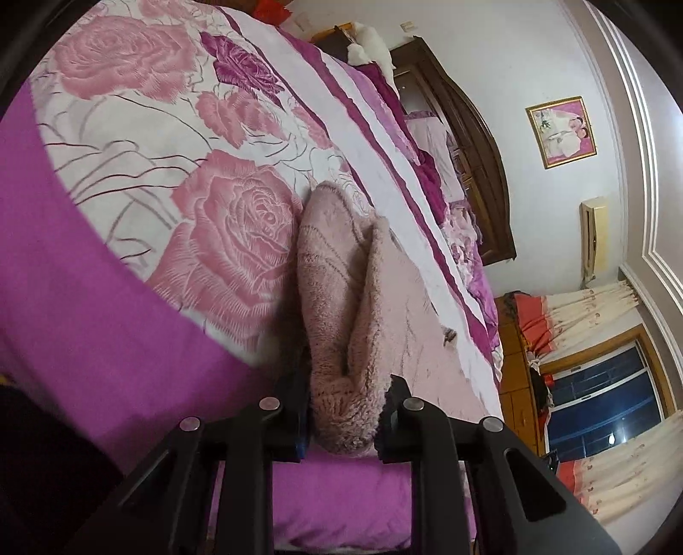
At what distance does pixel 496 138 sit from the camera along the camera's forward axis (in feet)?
5.115

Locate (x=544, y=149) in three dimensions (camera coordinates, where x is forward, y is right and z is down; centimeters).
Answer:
(145.7, 167.6, -114.6)

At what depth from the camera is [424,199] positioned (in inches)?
32.59

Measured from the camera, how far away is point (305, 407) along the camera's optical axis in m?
0.081

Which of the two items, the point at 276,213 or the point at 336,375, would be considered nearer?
the point at 336,375

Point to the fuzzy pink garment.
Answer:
[342, 278]

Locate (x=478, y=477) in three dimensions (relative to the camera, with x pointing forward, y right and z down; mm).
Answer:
(52, 38, 53)

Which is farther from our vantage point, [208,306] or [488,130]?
[488,130]

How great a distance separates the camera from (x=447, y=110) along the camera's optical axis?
1.501 meters

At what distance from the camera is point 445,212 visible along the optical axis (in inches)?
41.23

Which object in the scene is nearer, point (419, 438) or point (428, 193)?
point (419, 438)

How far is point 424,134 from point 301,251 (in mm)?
1823

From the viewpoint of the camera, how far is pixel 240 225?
0.429ft

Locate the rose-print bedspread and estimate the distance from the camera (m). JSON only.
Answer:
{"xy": [141, 171], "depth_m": 0.085}

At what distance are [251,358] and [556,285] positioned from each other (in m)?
3.155

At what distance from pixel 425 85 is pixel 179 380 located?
82.81 inches

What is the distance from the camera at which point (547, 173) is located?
1.569 metres

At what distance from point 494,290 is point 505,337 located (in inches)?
22.13

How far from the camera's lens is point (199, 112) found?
0.118 m
